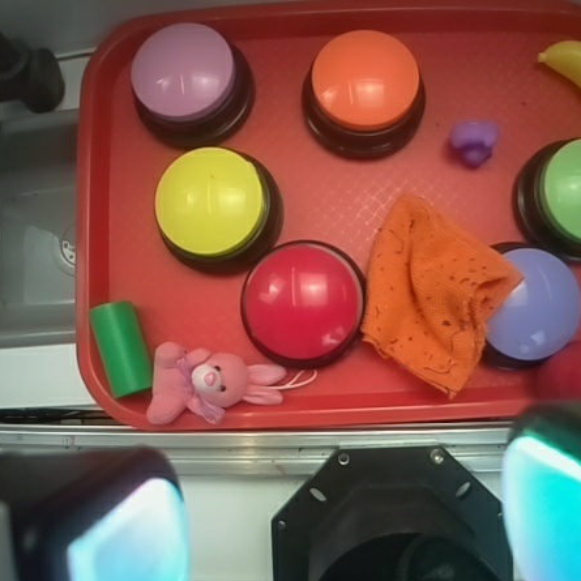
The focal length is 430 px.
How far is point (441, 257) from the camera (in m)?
0.274
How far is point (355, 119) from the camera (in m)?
0.285
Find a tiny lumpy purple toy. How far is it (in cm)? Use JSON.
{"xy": [473, 141], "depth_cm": 28.6}
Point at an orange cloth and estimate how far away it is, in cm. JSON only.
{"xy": [436, 294], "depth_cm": 27.0}
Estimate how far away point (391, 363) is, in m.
0.306
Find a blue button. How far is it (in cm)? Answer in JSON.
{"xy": [541, 304], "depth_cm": 27.1}
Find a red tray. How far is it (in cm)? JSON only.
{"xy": [346, 196], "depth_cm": 31.2}
